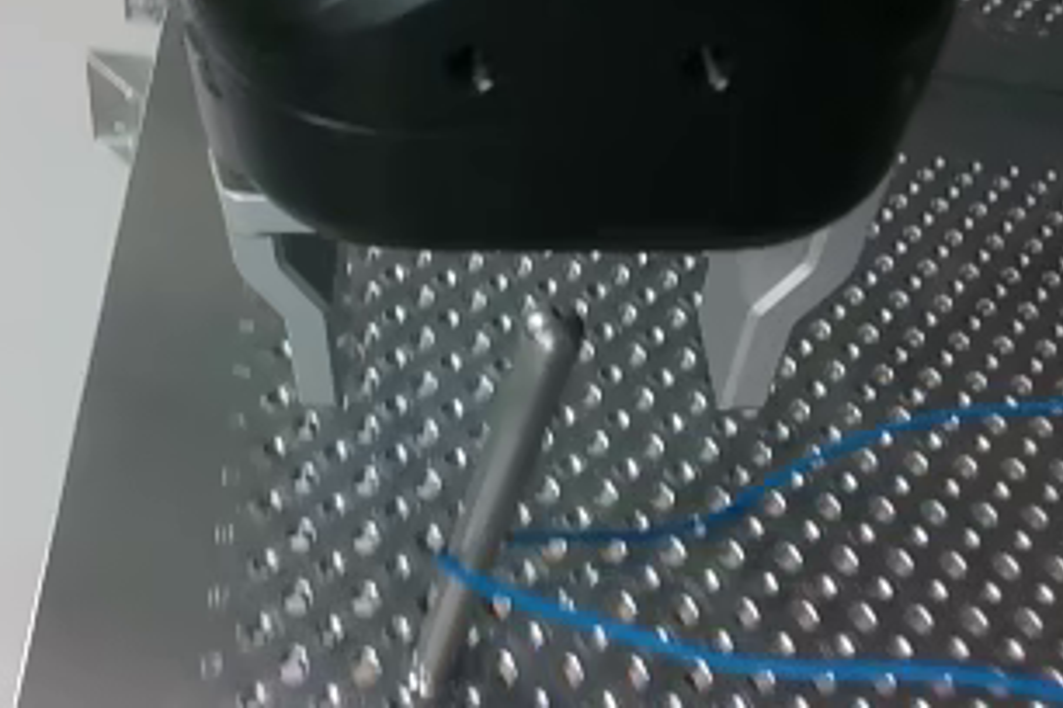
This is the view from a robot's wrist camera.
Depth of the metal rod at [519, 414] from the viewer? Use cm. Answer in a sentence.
The metal rod at [519, 414] sits about 20.2cm away.

